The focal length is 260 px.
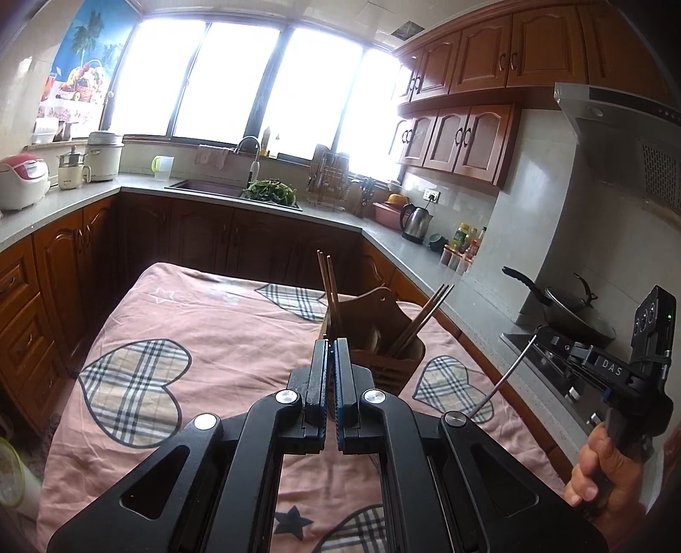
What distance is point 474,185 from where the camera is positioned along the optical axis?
1.207m

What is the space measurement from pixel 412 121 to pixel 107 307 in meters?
2.321

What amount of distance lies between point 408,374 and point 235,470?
35.2 centimetres

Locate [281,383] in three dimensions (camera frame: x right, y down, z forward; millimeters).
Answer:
(-73, 166, 395)

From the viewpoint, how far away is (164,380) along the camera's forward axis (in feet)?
1.011

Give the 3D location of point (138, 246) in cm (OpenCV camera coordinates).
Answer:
(-108.1, -19.0, 121.0)

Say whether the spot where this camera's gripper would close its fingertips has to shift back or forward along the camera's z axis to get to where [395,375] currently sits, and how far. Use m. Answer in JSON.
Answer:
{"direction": "forward", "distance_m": 0.226}

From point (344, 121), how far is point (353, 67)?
0.526 meters

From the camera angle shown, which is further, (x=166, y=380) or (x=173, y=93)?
(x=173, y=93)

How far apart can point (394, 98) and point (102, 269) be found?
2210 mm

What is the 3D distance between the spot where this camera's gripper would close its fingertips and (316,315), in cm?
47.6

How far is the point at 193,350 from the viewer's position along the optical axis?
0.385 metres

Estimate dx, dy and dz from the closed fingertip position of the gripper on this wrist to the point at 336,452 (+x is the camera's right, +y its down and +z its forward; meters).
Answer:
(0.011, 0.197, 0.167)

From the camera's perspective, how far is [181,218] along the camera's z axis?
48.18 inches

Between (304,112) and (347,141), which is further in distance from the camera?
(347,141)

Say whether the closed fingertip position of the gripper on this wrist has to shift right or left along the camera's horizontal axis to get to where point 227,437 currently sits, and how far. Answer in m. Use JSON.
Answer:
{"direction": "left", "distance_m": 0.029}

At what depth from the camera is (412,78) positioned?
1.345 meters

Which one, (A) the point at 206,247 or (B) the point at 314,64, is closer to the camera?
(A) the point at 206,247

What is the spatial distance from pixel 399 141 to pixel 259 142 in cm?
99.9

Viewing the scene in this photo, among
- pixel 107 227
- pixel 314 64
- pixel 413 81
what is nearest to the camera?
pixel 107 227

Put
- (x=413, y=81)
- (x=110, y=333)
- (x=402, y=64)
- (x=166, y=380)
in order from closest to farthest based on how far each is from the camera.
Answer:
(x=166, y=380), (x=110, y=333), (x=413, y=81), (x=402, y=64)

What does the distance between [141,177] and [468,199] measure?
6.958 ft

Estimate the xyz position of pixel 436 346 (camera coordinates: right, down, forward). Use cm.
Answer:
(27.5, 17.1, 60.9)

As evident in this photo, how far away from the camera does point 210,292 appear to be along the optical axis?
0.555 metres

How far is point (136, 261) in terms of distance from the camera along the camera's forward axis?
1.241m

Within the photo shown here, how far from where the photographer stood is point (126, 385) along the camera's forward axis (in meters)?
0.268

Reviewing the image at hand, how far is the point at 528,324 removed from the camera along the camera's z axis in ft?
2.600
